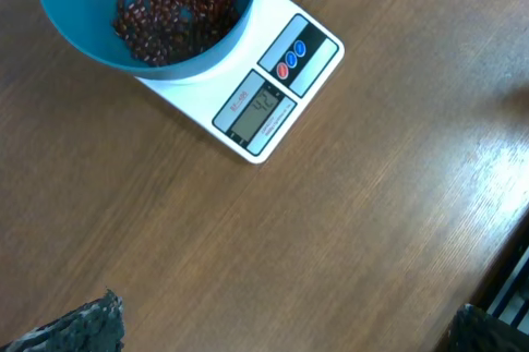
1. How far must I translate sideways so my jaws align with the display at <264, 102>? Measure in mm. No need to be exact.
Left by 28 millimeters
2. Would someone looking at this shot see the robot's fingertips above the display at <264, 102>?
No
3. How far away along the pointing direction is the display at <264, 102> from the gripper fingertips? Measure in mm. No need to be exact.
280 millimeters
